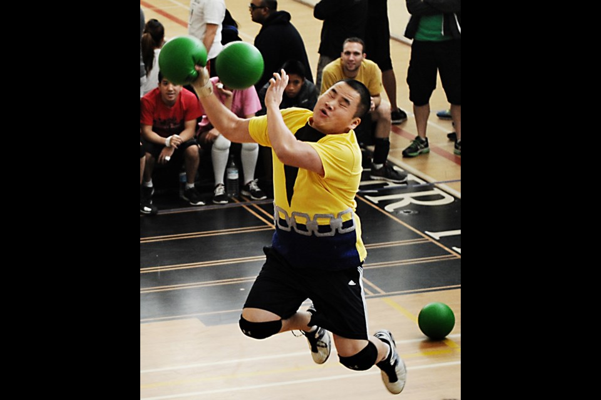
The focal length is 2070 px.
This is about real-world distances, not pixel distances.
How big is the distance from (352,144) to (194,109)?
9012 millimetres

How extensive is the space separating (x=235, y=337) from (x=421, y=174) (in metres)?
6.90

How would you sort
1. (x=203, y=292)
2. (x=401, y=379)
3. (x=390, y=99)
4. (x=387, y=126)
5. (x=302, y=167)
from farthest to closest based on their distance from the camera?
(x=390, y=99)
(x=387, y=126)
(x=203, y=292)
(x=401, y=379)
(x=302, y=167)

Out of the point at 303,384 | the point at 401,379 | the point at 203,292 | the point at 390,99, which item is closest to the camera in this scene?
the point at 401,379

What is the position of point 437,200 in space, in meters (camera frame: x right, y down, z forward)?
(1.31, 0.01, 19.89)

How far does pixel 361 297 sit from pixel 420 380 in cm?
287

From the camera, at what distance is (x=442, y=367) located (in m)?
13.6

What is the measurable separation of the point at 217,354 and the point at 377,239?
425cm

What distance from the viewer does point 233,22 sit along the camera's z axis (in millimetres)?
20297

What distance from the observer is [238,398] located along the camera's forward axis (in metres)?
12.8

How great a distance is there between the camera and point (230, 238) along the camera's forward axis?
18.2 meters

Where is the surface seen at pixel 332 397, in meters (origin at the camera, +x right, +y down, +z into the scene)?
(0.20, 1.22, 12.80)

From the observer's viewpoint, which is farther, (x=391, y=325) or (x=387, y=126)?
(x=387, y=126)

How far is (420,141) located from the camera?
2216cm

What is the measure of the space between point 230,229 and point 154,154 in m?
1.06

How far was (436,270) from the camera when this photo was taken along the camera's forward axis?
661 inches

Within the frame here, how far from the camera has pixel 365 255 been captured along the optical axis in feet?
34.0

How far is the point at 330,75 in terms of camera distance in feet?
62.7

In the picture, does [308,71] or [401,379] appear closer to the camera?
[401,379]

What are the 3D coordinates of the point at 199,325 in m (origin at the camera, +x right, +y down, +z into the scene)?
(-0.73, 0.91, 15.02)

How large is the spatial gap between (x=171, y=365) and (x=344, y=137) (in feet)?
14.3

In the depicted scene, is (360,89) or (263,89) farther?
(263,89)

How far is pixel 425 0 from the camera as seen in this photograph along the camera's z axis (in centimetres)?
2114
